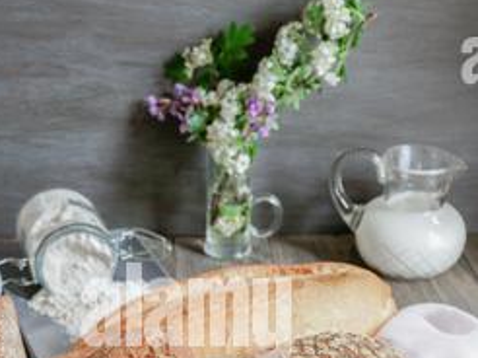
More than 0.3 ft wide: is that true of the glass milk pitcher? Yes.
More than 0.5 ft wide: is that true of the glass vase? No.
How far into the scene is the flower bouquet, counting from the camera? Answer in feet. 5.2 ft.
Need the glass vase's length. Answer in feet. 0.4 ft.
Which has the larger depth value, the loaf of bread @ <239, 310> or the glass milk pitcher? The glass milk pitcher.
